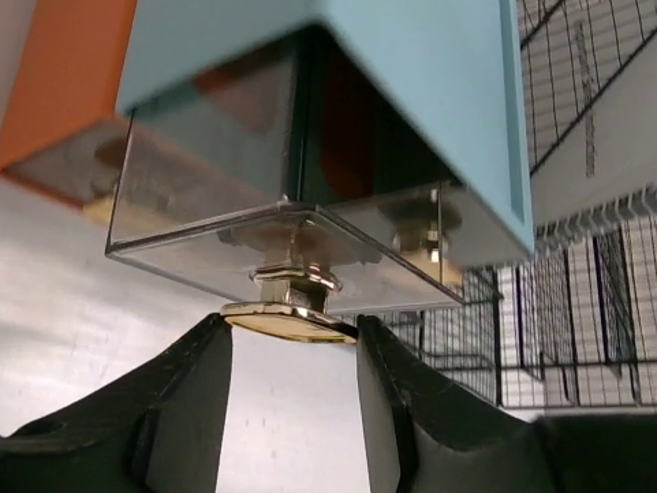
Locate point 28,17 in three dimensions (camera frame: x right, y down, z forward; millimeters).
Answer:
(-120, -92, 211)

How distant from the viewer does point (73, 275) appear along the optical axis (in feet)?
0.69

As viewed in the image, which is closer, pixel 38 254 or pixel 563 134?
pixel 38 254

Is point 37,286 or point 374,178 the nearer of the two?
point 374,178

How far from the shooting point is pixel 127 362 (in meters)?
0.22

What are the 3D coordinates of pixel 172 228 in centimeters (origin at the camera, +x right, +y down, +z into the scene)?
(-3.6, -0.4, 12.3)

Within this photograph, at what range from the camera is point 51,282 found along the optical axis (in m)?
0.20

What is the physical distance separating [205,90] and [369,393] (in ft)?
0.27

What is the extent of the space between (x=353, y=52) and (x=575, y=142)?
11.13 inches

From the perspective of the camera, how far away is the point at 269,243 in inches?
4.80

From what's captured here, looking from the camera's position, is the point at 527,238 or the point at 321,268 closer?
the point at 321,268

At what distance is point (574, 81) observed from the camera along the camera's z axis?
0.37 metres

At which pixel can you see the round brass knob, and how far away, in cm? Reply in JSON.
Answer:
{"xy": [290, 318], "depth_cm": 12.8}

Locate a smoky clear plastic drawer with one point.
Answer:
[282,219]

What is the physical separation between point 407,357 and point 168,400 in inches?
1.86

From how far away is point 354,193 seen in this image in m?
0.12

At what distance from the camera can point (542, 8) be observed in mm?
414

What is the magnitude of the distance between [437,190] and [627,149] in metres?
0.21

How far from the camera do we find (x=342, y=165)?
121 mm
